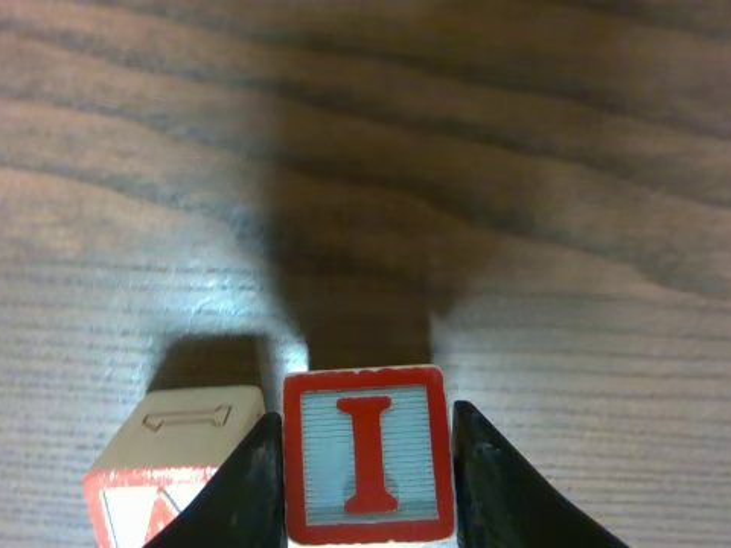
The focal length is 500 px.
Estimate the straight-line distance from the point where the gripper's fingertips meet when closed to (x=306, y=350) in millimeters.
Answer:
30

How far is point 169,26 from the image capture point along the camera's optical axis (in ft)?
0.319

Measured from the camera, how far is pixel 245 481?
68 mm

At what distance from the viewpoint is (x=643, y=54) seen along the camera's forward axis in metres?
0.101

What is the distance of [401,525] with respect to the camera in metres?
0.082

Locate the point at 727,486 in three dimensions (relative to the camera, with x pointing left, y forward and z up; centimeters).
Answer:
(-9.6, 13.1, -5.6)

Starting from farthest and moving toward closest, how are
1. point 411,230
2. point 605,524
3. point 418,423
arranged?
point 605,524, point 411,230, point 418,423

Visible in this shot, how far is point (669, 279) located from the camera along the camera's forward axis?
115 millimetres

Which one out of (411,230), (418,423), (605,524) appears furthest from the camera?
(605,524)

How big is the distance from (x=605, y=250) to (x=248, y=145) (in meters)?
0.082

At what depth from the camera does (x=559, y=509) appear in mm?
60

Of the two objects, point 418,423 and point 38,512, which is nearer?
point 418,423

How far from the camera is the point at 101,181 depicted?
0.105 meters

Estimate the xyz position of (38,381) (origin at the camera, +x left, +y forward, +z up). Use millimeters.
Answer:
(80, 118, -26)

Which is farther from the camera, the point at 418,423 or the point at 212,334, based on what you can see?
the point at 212,334

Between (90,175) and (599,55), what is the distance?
110 mm

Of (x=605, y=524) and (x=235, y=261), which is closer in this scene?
(x=235, y=261)

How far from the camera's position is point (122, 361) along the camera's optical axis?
0.385 feet

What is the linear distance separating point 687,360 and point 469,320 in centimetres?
5.5

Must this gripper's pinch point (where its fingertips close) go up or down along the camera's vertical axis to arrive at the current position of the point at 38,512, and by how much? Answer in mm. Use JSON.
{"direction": "down", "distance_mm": 29}

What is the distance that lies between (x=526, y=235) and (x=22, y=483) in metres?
0.141

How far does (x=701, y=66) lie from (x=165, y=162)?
114 mm

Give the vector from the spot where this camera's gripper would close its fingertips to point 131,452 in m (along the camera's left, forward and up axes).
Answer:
(0.044, 0.002, -0.001)

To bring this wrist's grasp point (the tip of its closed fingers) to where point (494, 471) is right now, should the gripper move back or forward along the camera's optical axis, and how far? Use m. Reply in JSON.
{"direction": "back", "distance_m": 0.026}

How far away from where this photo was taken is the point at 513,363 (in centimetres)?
12.0

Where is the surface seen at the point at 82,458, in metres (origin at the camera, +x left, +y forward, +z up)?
(0.072, 0.124, -0.047)
